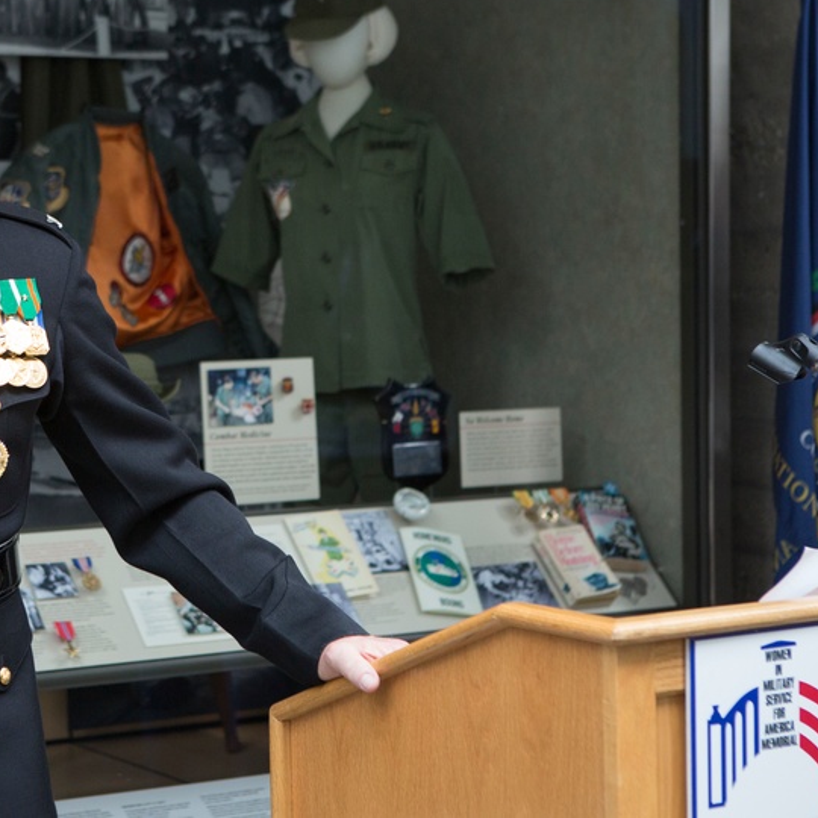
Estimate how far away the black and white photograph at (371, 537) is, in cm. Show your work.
Endpoints: (363, 509), (392, 573)
Real size ≈ 15.3 cm
Size in the image = √((392 − 363)² + (573 − 509)²) = 70 px
Focal length ≈ 1700 px
Distance = focal length × real size / size in the image = 1700 × 15.3 / 70 = 371.6 cm
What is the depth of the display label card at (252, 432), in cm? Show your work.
Endpoints: (260, 359), (260, 506)
Real size ≈ 32.0 cm
Size in the image = 506 − 359 = 147 px
Distance = focal length × real size / size in the image = 1700 × 32.0 / 147 = 370.1 cm
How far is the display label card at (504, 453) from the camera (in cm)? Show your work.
Endpoints: (458, 448), (562, 448)
Real size ≈ 23.7 cm
Size in the image = 562 − 458 = 104 px
Distance = focal length × real size / size in the image = 1700 × 23.7 / 104 = 387.4 cm
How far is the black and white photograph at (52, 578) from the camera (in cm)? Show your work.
Endpoints: (25, 581), (76, 581)
Real size ≈ 10.1 cm
Size in the image = 76 − 25 = 51 px
Distance = focal length × real size / size in the image = 1700 × 10.1 / 51 = 336.7 cm
